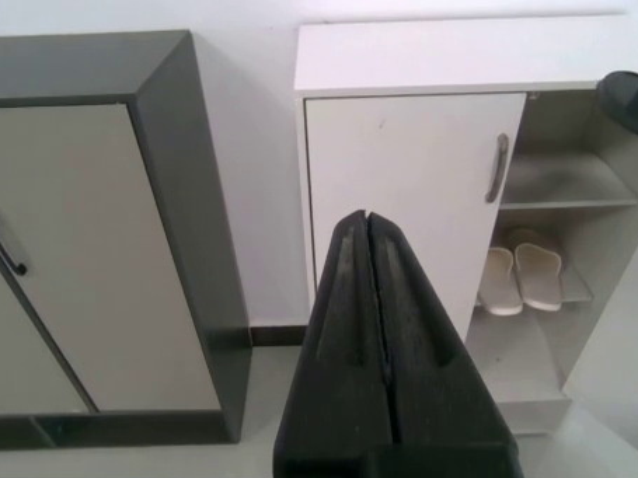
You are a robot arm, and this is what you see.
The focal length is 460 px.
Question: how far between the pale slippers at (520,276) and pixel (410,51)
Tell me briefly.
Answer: The distance of the pale slippers at (520,276) from pixel (410,51) is about 51.2 centimetres.

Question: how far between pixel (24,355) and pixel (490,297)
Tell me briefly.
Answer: The distance of pixel (24,355) from pixel (490,297) is about 89.5 centimetres.

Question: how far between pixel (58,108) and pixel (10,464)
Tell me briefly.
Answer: The distance of pixel (58,108) from pixel (10,464) is about 97.0 centimetres.

